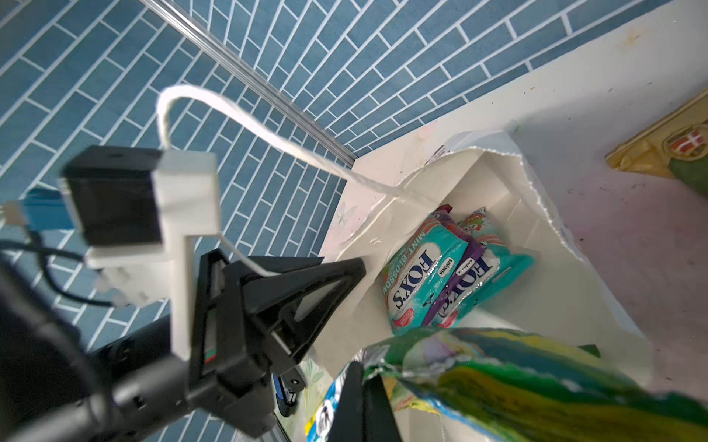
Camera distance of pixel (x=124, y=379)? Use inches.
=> Estimated at 4.7 in.
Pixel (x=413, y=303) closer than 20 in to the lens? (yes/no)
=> Yes.
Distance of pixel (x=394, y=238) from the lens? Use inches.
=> I'd estimate 6.9 in.
